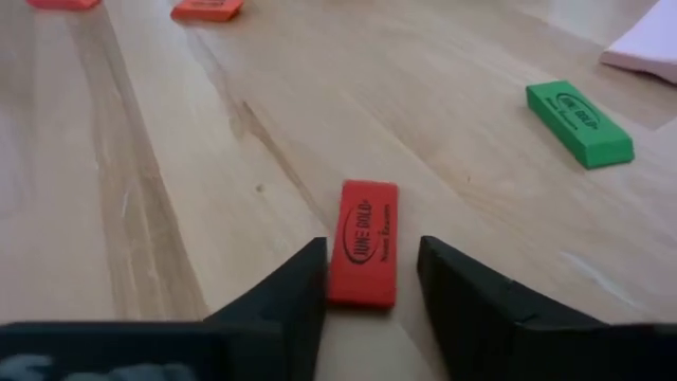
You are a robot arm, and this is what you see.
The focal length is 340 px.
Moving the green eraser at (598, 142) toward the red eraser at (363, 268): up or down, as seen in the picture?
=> down
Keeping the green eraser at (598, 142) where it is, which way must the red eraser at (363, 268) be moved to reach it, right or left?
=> right
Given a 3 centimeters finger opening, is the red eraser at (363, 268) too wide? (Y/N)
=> N
